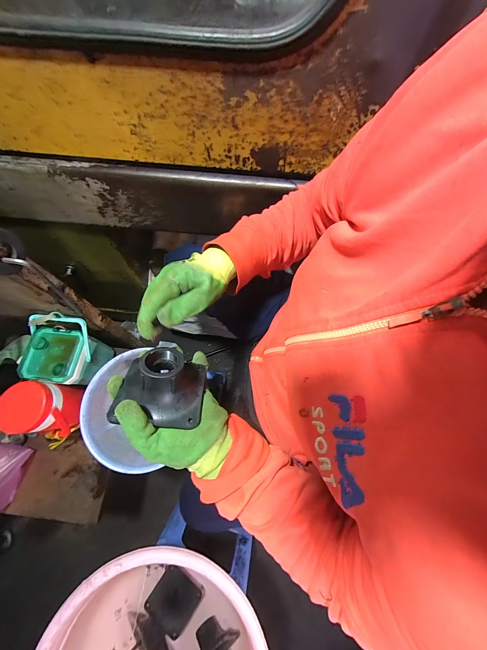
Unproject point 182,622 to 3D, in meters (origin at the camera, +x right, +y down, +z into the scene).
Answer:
(-0.128, 0.630, 0.501)

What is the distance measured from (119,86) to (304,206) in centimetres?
31.3

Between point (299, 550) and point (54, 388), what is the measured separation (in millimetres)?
567

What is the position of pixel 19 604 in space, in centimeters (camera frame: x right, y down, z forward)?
(-101.8, 127.0, 107.4)

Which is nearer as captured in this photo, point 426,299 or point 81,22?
point 426,299

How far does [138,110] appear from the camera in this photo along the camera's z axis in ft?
1.179

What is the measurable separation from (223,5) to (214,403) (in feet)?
2.255

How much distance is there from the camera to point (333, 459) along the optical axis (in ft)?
0.620

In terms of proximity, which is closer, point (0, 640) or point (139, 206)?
point (139, 206)

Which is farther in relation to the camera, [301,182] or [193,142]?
[301,182]

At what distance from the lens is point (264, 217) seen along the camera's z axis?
1.118 ft

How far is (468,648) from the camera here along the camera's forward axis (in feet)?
0.349

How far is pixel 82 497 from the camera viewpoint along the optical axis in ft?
2.036

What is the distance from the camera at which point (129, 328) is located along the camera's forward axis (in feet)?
3.968

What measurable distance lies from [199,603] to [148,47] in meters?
0.982

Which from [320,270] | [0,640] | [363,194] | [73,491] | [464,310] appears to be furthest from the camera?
[0,640]

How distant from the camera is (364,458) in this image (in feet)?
0.536

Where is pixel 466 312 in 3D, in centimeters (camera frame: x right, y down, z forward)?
(12.1, -0.7, 12.9)

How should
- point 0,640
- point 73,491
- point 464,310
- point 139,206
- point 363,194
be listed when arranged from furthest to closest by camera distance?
1. point 0,640
2. point 73,491
3. point 139,206
4. point 363,194
5. point 464,310

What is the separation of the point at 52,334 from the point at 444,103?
30.58 inches

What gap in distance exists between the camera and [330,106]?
32.8 centimetres

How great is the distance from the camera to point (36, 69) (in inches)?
12.98

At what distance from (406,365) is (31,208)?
2.560ft
